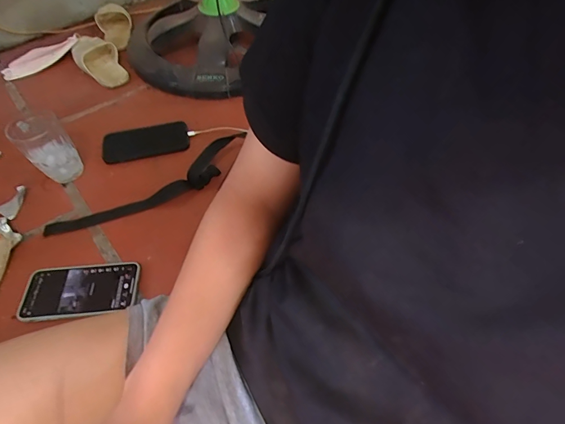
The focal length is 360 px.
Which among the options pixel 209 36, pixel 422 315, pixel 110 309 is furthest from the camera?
pixel 209 36

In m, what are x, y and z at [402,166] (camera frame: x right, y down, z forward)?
(0.061, -0.023, 0.182)

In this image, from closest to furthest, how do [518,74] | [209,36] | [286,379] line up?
[518,74]
[286,379]
[209,36]

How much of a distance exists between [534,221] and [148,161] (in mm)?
667

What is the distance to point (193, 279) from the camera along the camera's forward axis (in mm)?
316

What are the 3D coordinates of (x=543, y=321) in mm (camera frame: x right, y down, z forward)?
(114, 47, 155)

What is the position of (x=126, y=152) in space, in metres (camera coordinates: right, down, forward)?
(-0.309, -0.117, 0.710)

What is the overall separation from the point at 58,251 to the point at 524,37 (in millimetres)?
634

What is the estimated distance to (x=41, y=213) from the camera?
0.628 meters

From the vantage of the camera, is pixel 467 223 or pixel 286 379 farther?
pixel 286 379

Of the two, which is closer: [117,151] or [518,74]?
[518,74]

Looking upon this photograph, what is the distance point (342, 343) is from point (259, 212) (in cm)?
14.2

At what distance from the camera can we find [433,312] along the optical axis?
0.182m

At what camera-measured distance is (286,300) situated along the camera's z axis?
0.268 meters

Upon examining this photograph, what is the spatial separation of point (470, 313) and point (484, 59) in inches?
4.62

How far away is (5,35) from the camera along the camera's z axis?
0.941 meters

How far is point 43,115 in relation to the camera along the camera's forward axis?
25.51 inches

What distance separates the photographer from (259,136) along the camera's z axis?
309mm

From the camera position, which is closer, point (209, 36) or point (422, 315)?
point (422, 315)

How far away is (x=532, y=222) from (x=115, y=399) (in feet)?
1.045

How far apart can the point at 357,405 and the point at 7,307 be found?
53.2 centimetres

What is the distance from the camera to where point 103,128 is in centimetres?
76.3

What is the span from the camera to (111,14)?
3.527ft
